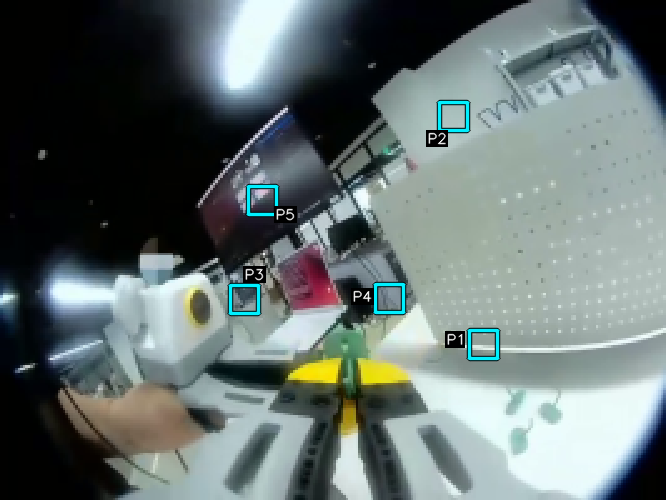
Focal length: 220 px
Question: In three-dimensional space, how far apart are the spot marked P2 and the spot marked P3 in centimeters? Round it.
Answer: 545 cm

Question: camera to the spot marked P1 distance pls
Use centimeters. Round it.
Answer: 36 cm

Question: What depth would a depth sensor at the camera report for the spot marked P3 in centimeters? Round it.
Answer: 487 cm

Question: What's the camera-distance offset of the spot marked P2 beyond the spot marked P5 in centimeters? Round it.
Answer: 136 cm

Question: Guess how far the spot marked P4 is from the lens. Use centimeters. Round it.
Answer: 268 cm

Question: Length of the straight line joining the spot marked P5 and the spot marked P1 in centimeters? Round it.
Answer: 73 cm

